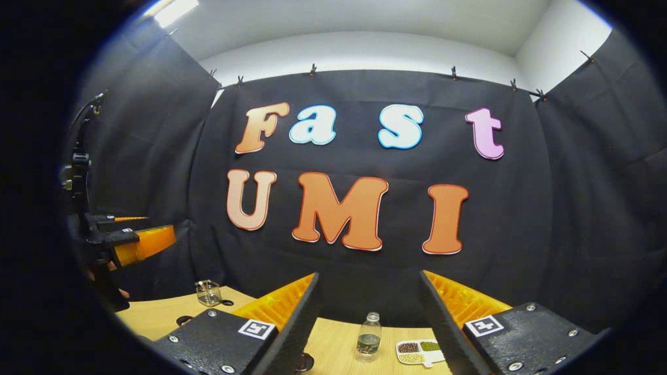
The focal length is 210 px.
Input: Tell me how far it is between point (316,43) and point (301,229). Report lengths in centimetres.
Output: 202 centimetres
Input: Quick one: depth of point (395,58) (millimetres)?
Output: 1495 millimetres
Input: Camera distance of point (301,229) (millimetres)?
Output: 814 millimetres
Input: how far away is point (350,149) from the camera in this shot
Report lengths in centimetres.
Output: 83 centimetres
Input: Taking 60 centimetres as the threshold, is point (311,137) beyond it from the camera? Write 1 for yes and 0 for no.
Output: 1
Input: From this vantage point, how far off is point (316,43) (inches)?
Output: 65 inches
